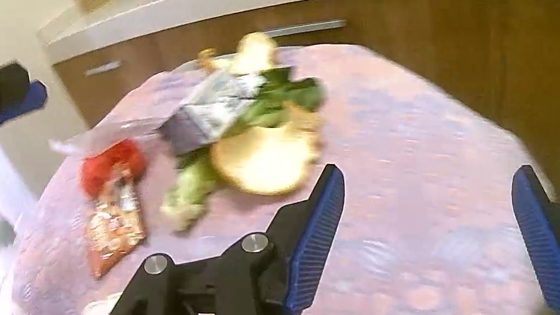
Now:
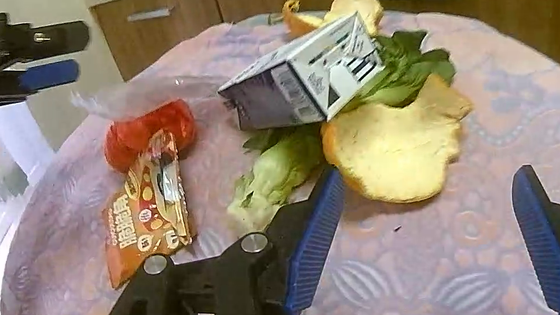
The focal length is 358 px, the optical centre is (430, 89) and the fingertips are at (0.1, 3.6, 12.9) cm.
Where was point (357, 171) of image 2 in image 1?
[239, 175]
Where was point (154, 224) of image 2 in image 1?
[120, 231]
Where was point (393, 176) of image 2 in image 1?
[265, 177]
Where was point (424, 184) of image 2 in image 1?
[287, 181]
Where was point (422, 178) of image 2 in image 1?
[285, 176]
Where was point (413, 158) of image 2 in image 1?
[281, 163]
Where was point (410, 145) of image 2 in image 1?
[280, 154]
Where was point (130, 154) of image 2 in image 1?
[98, 183]
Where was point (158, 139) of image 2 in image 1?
[117, 168]
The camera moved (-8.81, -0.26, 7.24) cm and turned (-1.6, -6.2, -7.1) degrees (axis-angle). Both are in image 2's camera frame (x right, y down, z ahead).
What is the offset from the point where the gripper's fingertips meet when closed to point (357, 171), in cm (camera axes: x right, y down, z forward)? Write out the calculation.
In image 1: (239, 175)
Lens distortion: too large to triangulate
Depth by eye ≈ 20.4 cm
Right of the camera ≈ -4.3 cm
Down from the camera ≈ 4.9 cm
From the fingertips = (right, down, depth) − fingertips = (-4.3, 4.9, 20.4) − (0.1, 3.6, 12.9) = (-4.4, 1.3, 7.5) cm
Between the fingers? no
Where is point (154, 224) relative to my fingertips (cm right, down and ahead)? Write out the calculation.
In image 1: (120, 231)
Lens distortion: too large to triangulate
Depth by eye ≈ 17.2 cm
Right of the camera ≈ -18.4 cm
Down from the camera ≈ 9.1 cm
From the fingertips = (right, down, depth) − fingertips = (-18.4, 9.1, 17.2) − (0.1, 3.6, 12.9) = (-18.5, 5.5, 4.3) cm
Between the fingers? no
